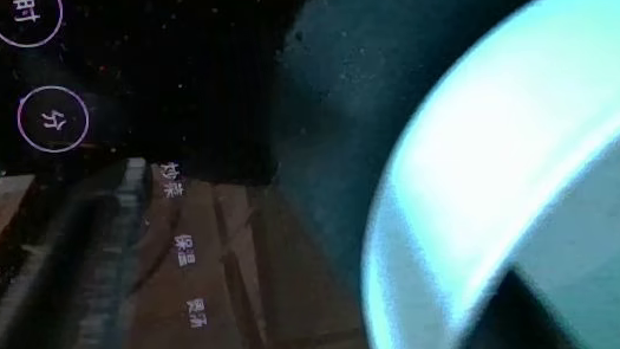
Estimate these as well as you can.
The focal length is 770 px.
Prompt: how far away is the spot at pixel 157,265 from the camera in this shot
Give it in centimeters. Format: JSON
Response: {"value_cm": 14.7}

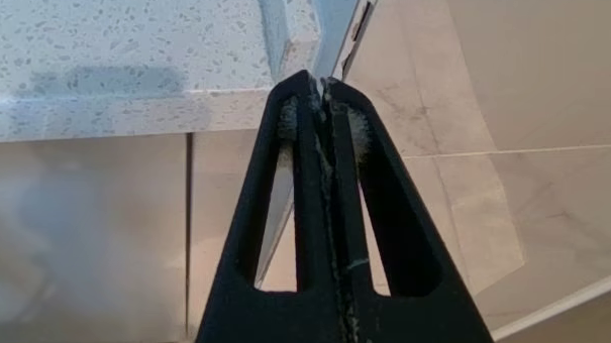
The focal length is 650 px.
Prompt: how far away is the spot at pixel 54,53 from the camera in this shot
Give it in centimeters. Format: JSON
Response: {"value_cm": 29.9}

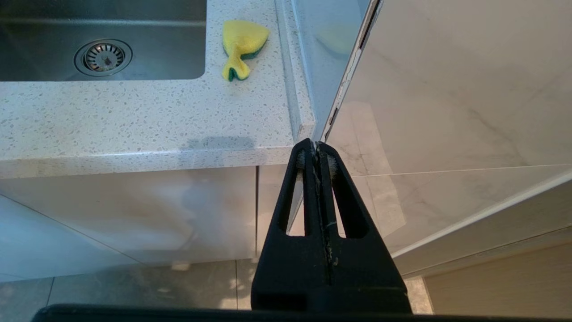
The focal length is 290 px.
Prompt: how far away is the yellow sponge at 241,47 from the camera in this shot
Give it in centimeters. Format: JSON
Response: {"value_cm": 34.9}

